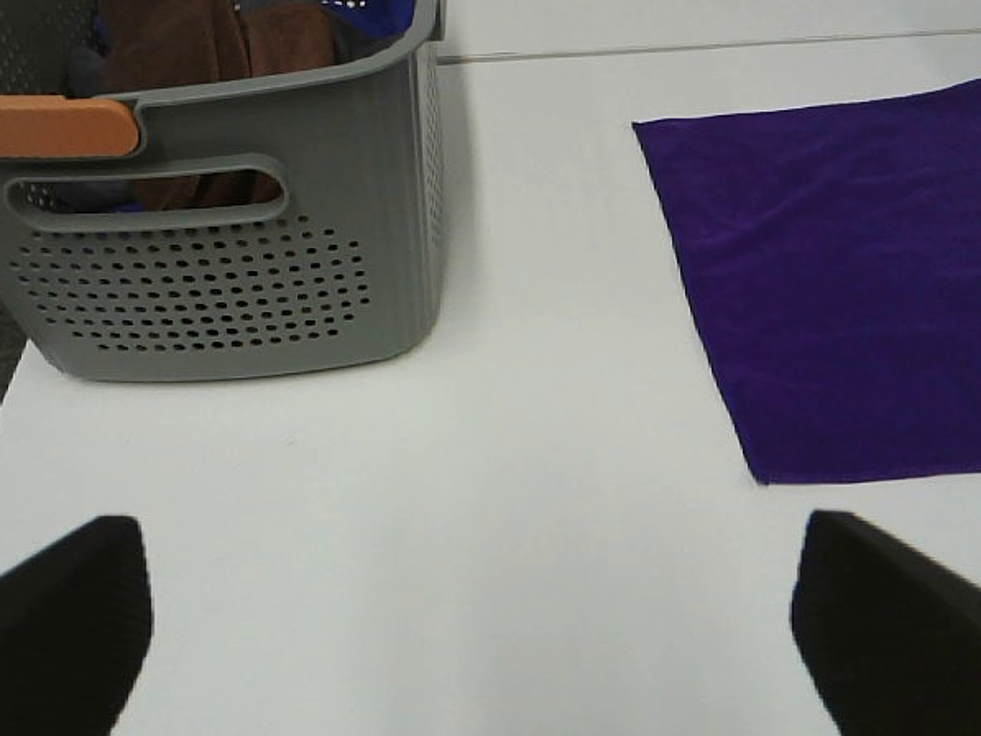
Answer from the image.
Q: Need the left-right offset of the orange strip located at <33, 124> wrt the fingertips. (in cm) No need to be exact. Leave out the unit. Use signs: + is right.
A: -17
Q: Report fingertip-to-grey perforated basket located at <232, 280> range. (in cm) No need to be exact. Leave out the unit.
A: 31
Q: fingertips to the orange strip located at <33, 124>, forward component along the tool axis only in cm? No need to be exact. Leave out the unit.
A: 23
